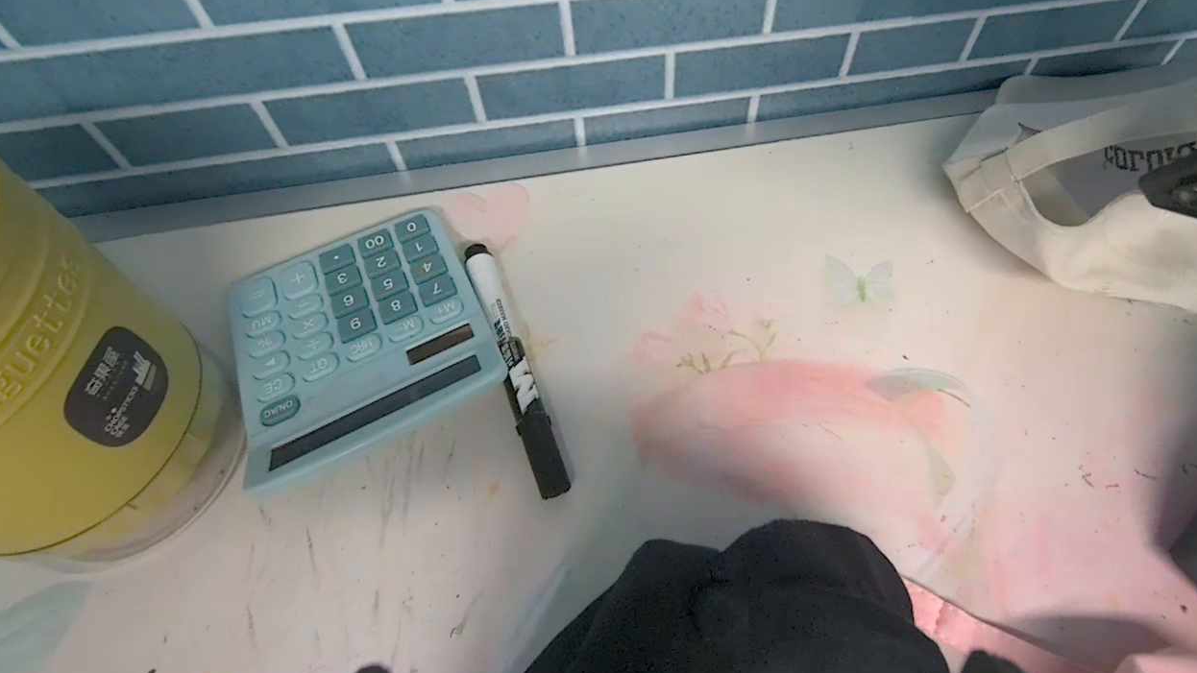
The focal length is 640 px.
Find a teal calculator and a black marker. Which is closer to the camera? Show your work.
Teal calculator: at (366, 342), depth ≈ 32.6 cm
Black marker: at (481, 266), depth ≈ 36.2 cm
Comparison: 32.6 < 36.2
Answer: teal calculator
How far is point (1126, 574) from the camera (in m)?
0.304
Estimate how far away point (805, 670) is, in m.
0.175
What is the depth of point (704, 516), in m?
0.311
